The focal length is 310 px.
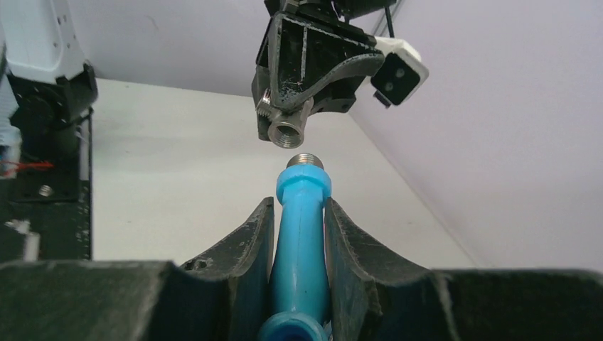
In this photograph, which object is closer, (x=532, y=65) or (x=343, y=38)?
(x=343, y=38)

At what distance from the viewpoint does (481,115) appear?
2.277ft

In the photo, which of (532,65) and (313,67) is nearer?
(313,67)

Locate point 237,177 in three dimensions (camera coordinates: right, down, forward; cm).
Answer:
(-12.6, 1.2, 57.8)

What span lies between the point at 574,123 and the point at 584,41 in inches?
5.76

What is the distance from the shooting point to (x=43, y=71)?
34.9 centimetres

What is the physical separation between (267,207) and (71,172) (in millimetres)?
446

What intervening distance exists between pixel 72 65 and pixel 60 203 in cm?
18.3

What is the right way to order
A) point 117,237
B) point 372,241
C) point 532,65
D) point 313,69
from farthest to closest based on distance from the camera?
point 532,65 → point 117,237 → point 313,69 → point 372,241

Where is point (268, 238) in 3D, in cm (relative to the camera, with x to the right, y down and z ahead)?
(-1.3, 2.4, 11.0)

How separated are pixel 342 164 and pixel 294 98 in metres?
0.557

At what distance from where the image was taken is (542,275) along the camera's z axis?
0.110ft

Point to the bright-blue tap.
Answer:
[302,234]

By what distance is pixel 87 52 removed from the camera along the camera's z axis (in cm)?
65.4

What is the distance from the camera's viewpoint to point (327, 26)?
0.812 feet

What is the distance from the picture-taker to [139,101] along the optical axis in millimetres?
628

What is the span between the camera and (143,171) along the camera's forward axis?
1.650 ft

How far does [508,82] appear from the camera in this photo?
0.648 m
